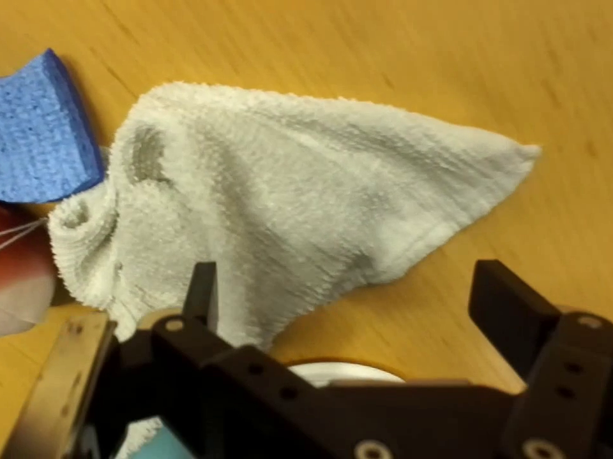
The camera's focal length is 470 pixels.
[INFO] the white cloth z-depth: 24.0 cm
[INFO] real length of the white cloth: 20.7 cm
